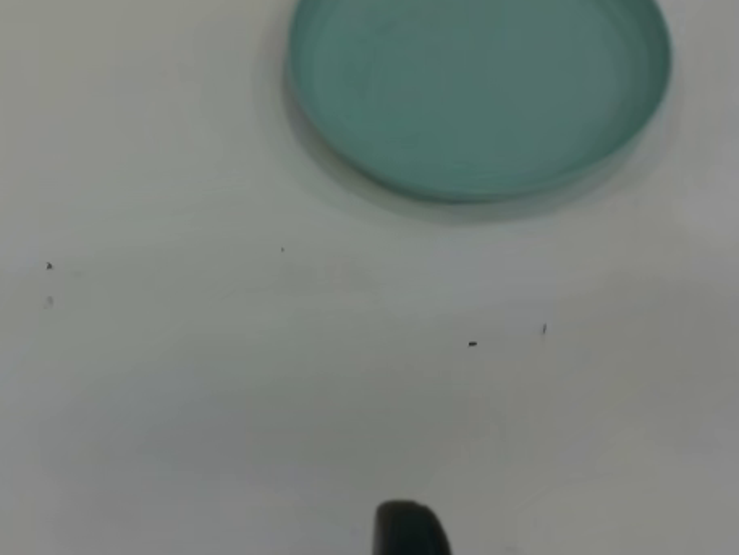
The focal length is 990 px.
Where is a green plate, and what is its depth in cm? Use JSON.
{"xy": [466, 72], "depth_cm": 54.1}
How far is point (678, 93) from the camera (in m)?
0.534
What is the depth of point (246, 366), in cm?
47.3
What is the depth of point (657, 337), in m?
0.471
